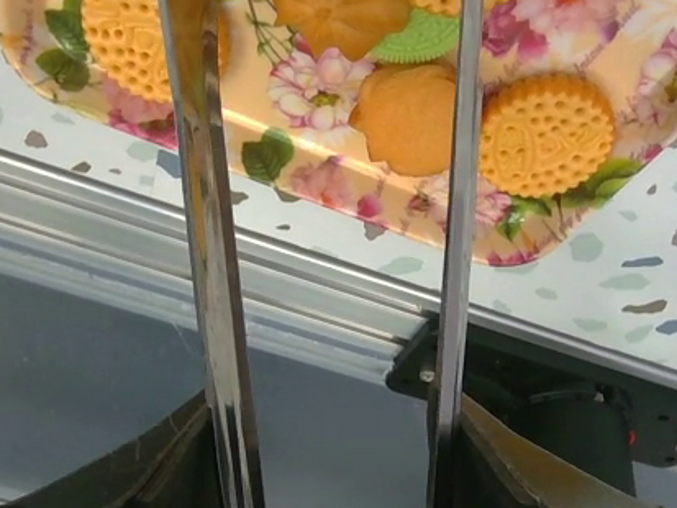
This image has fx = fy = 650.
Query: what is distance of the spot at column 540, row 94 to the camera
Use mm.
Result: About 209 mm.
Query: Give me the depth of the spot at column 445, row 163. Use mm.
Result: About 225 mm.
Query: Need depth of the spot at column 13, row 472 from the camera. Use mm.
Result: About 594 mm.
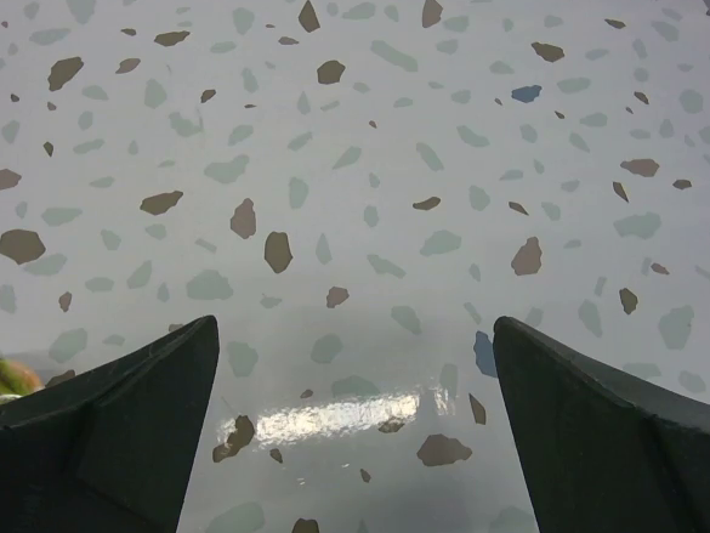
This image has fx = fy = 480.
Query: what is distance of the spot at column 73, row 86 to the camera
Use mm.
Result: About 248 mm.
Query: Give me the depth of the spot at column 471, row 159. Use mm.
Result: About 245 mm.
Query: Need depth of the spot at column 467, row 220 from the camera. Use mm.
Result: About 229 mm.
